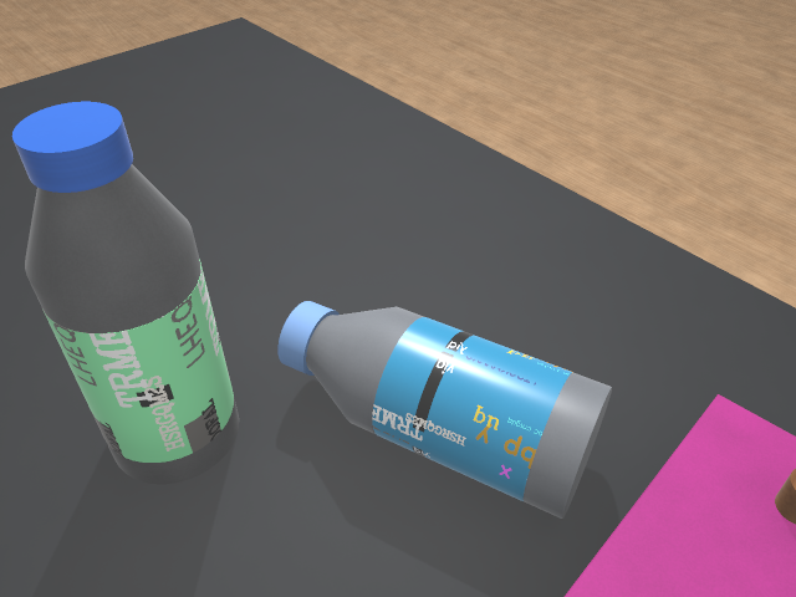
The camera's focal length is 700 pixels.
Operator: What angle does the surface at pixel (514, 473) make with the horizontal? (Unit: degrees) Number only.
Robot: 78
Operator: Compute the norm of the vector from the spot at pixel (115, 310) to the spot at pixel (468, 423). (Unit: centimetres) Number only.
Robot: 12.5
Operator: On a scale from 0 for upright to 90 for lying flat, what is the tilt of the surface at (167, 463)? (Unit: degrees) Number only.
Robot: 1
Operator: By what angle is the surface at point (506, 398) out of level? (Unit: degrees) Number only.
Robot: 23
